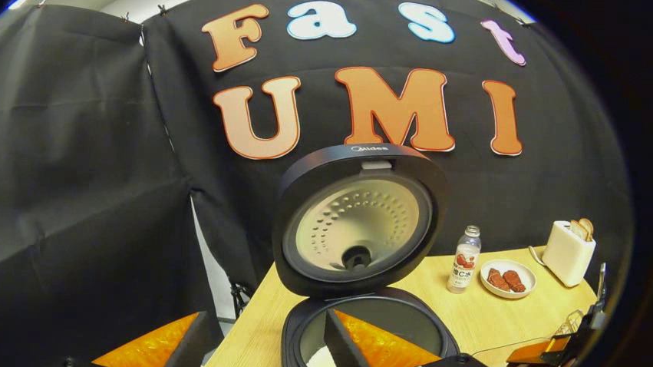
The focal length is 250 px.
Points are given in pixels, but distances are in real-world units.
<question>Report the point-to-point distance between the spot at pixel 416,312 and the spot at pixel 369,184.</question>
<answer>0.235 m.</answer>
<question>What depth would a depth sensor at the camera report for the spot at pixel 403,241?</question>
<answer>0.337 m.</answer>
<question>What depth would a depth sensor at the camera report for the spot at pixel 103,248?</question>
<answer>0.442 m.</answer>
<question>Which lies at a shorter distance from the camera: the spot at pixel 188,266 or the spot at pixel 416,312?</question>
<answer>The spot at pixel 416,312.</answer>
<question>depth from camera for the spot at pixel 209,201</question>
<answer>0.998 m.</answer>
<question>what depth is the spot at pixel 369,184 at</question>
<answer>0.272 m.</answer>
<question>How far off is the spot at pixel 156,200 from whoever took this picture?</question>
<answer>0.729 m.</answer>
